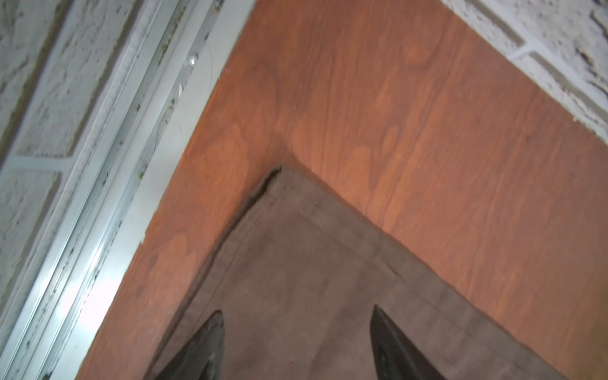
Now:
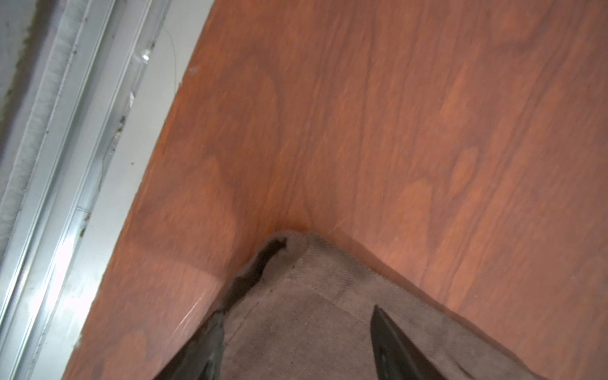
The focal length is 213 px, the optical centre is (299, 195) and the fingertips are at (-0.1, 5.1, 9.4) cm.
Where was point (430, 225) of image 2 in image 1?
[370, 174]
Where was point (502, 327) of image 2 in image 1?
[419, 246]
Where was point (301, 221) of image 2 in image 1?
[289, 166]
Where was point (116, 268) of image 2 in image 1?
[171, 190]
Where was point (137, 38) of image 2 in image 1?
[189, 49]
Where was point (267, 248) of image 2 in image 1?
[267, 177]
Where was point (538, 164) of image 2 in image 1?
[436, 139]
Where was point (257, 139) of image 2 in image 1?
[264, 114]
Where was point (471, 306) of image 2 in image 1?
[399, 230]
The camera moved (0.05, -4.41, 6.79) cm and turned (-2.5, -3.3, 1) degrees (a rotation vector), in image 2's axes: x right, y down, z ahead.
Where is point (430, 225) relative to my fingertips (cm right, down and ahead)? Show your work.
Match in image 1: (370, 174)
Lens distortion: small
Corrected for the turn = (370, 174) rotated by (2.5, 3.3, -1) degrees = (384, 163)
Disparity in y = 163 - 225 = -62 px
Pixels from centre = 163 - 195 = -32 px
Depth = (focal length × move down - pixels from centre × move ahead) / disparity = (213 × (-4.41) - (-32) × 6.79) / (-62) = (-939.33 - (-217.28)) / (-62) = -722.05 / (-62) = 11.6 cm
Right of the camera = (x - centre x) × depth / focal length = (430 - 299) × 11.6 / 213 = 7.1 cm
Down from the camera = (y - centre y) × depth / focal length = (225 - 195) × 11.6 / 213 = 1.6 cm
From the fingertips = (right, down, depth) - fingertips = (7.1, 1.6, 11.6) - (-0.1, 5.1, 9.4) = (7.2, -3.5, 2.2) cm
Between the fingers? no
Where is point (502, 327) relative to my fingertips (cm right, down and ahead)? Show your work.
Match in image 1: (419, 246)
Lens distortion: small
Corrected for the turn = (419, 246) rotated by (2.5, 3.3, -1) degrees = (435, 236)
Disparity in y = 236 - 327 = -91 px
Pixels from centre = 236 - 195 = 41 px
Depth = (focal length × move down - pixels from centre × move ahead) / disparity = (213 × (-4.41) - 41 × 6.79) / (-91) = (-939.33 - 278.39) / (-91) = -1217.72 / (-91) = 13.4 cm
Right of the camera ≈ 12.9 cm
Down from the camera ≈ 7.8 cm
From the fingertips = (right, down, depth) - fingertips = (12.9, 7.8, 13.4) - (-0.1, 5.1, 9.4) = (13.0, 2.7, 4.0) cm
Between the fingers? no
